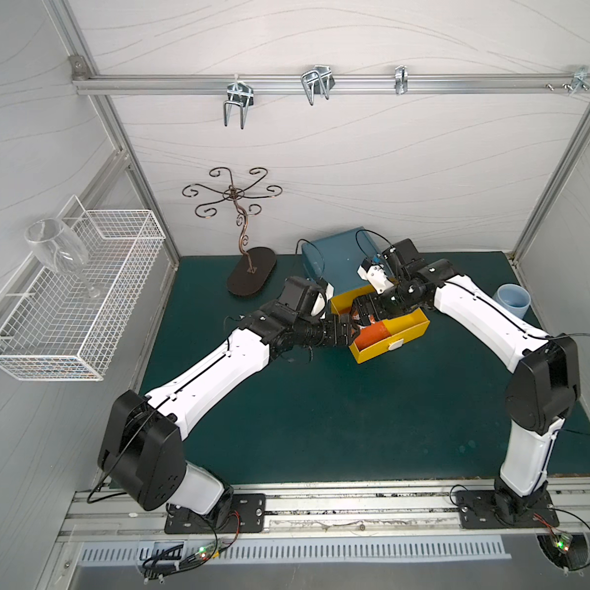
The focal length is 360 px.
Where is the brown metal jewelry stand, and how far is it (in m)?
(253, 266), 1.170 m
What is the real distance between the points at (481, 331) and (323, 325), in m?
0.299
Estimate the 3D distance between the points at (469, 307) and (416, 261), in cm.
15.8
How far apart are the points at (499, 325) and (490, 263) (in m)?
0.755
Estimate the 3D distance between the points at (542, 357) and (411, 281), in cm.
23.3
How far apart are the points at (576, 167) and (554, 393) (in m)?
0.757
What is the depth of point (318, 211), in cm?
113.3
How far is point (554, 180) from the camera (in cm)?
102.9
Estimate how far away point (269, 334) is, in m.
0.576
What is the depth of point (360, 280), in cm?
83.7
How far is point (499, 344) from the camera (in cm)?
53.9
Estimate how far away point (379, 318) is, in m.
0.761
